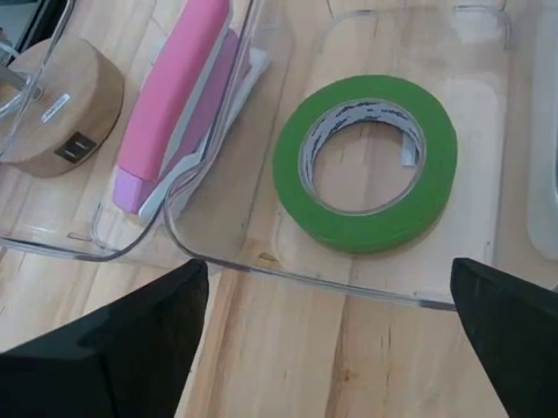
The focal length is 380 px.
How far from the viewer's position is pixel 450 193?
232 millimetres

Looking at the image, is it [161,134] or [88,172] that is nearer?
[161,134]

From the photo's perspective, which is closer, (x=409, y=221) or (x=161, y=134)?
(x=409, y=221)

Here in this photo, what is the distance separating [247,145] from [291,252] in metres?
0.094

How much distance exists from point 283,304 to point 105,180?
0.203m

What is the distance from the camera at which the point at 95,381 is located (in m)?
0.057

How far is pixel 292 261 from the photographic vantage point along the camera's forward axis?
0.252 metres

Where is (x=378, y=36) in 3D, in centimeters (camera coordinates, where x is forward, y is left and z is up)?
(28.9, -7.8, 13.4)

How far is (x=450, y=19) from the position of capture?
274mm

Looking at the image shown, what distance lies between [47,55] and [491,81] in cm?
40.8

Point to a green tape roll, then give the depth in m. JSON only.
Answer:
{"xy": [366, 160], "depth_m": 0.260}

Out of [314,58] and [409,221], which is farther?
[314,58]

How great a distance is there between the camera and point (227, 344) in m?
0.248

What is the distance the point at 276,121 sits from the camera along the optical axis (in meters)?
0.293

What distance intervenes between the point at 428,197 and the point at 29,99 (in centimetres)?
37.3

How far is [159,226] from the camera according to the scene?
29.8 cm

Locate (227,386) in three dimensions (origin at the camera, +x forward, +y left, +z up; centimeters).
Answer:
(23.9, 3.2, -11.2)

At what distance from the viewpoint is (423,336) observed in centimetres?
21.1
